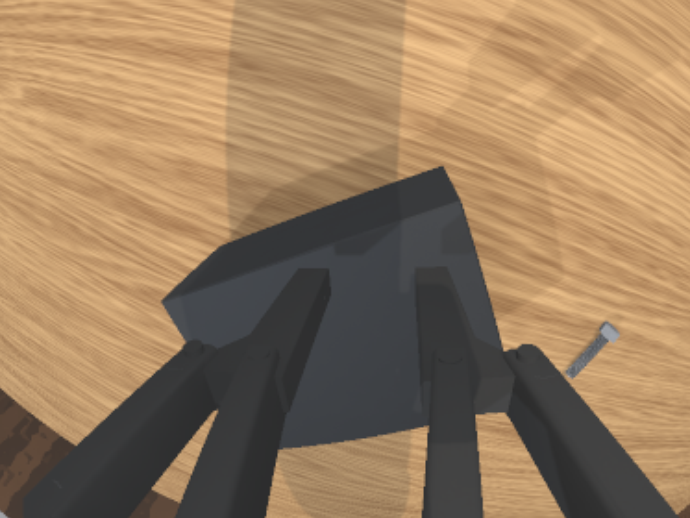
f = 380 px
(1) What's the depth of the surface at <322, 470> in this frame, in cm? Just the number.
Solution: 28.8
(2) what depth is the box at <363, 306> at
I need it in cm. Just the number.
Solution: 13.7
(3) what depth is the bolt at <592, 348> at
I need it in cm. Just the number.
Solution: 19.5
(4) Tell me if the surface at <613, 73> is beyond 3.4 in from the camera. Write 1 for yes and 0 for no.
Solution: 1
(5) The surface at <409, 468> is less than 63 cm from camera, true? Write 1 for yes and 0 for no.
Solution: 1
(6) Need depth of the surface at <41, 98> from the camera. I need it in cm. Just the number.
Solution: 19.1
